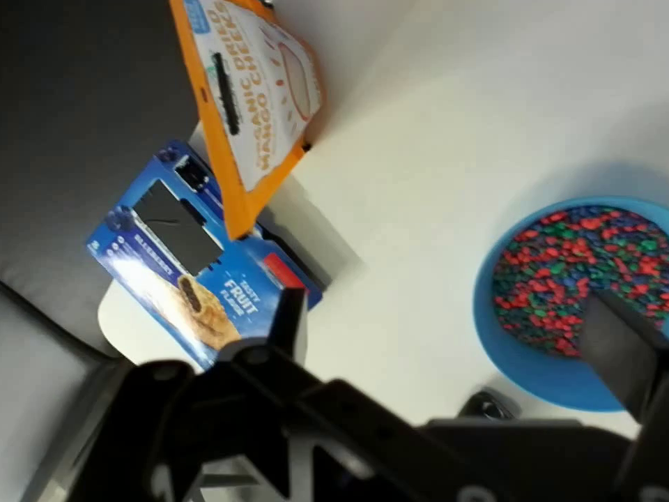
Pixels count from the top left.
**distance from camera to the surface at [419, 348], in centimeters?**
50.5 cm.

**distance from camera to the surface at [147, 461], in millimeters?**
84 mm.

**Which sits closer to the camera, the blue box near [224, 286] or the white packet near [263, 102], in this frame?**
The white packet.

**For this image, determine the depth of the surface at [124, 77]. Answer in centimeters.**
77.7 cm.

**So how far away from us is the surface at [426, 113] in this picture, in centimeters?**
42.0 cm.

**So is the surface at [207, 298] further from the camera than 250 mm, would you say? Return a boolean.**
True

